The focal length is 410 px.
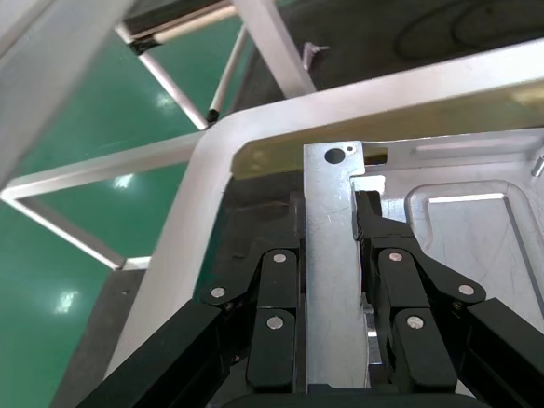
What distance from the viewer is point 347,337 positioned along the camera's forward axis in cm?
12.9

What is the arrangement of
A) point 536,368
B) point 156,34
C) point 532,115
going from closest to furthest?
1. point 536,368
2. point 532,115
3. point 156,34

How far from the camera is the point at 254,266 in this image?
0.400 ft

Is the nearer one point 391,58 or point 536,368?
point 536,368

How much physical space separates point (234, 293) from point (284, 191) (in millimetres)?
206

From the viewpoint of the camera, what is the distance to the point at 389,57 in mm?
1028

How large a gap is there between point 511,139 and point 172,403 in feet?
0.607

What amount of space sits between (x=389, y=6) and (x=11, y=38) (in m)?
1.157

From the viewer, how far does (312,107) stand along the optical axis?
427 millimetres

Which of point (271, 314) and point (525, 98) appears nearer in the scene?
point (271, 314)

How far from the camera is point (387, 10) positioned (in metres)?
1.153

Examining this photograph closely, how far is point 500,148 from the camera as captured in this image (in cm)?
19.2

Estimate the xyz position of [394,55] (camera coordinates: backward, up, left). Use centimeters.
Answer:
(-102.4, 38.5, -31.8)

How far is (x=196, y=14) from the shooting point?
771 mm

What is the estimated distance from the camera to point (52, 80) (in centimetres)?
24.6

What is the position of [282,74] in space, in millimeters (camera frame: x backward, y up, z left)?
(-496, 159, -14)

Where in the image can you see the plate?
(487, 256)

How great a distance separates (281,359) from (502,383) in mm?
52
